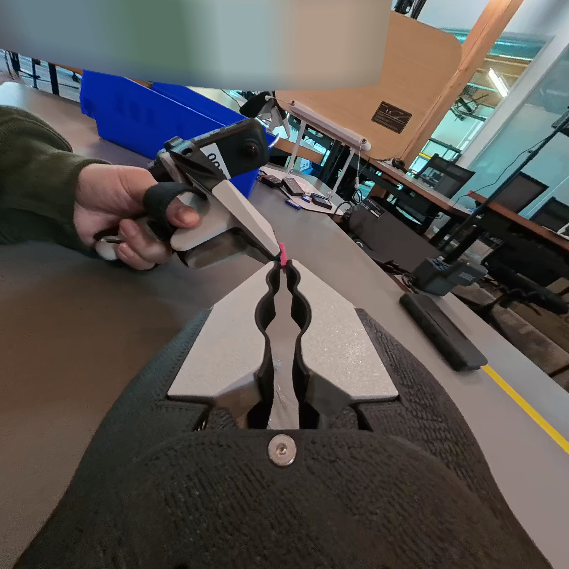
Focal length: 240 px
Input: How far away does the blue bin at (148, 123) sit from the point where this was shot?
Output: 381 millimeters
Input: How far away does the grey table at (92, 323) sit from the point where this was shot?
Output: 174 millimeters
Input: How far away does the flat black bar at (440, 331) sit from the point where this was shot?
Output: 332 millimeters
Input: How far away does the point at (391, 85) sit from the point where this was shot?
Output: 490 millimeters
